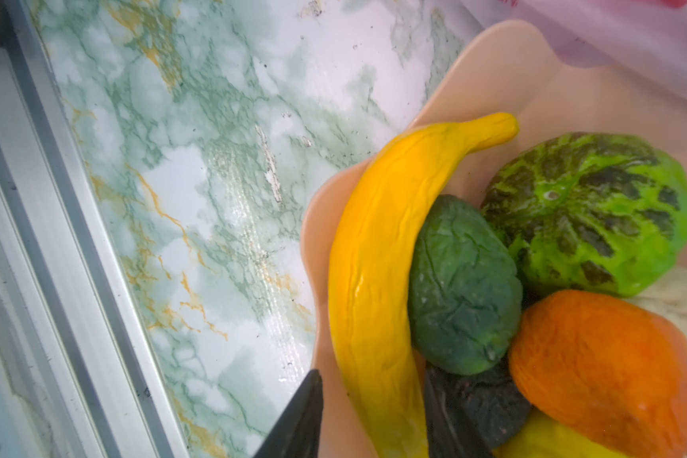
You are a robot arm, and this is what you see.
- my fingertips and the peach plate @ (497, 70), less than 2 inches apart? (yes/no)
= No.
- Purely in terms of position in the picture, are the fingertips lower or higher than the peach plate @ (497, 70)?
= Lower.
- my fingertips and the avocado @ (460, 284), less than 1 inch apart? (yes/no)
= No.
